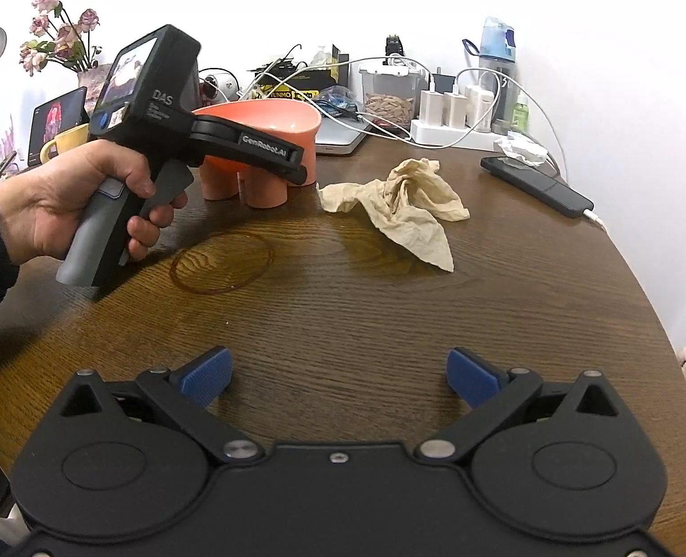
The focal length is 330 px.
- Where in the image can you see the crumpled beige cloth?
- (x=405, y=200)
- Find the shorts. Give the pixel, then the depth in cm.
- shorts not visible
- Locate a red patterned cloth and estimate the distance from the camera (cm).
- not in view
- Estimate how far from the lens point (x=201, y=156) is.
- 21 centimetres
- Tell me the distance from the camera to point (x=250, y=133).
- 20 centimetres
